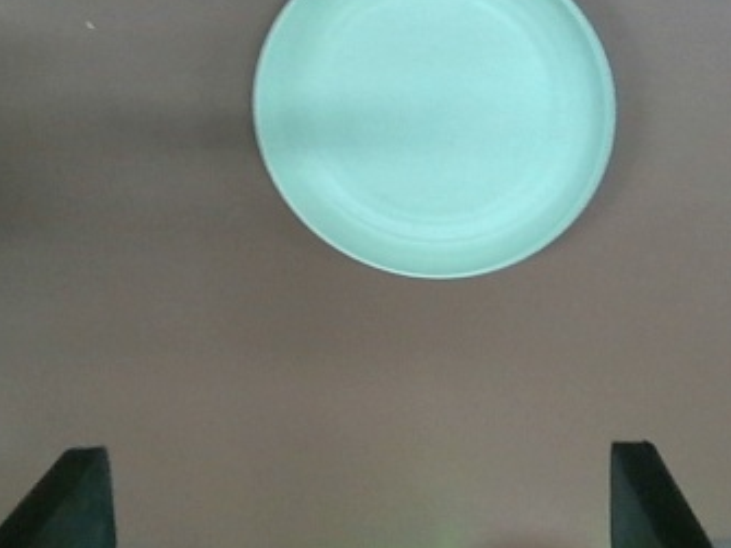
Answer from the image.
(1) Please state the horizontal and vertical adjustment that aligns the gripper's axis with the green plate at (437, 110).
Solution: In the gripper's own frame, pointing the fingers straight at the green plate at (437, 110) calls for a shift of 2.7 centimetres to the right and 4.0 centimetres up.
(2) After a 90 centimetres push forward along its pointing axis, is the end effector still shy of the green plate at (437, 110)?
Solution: no
